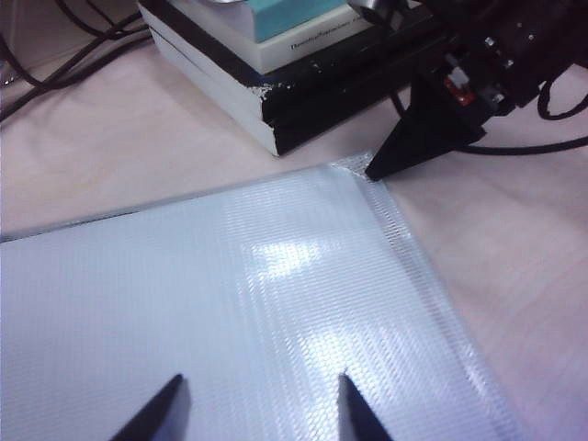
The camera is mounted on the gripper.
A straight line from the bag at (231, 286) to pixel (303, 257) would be five centimetres long.
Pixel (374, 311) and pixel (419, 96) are thirteen centimetres apart.
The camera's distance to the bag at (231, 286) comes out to twenty-six centimetres.
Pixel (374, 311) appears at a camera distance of twenty-four centimetres.
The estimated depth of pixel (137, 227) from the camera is twenty-nine centimetres.
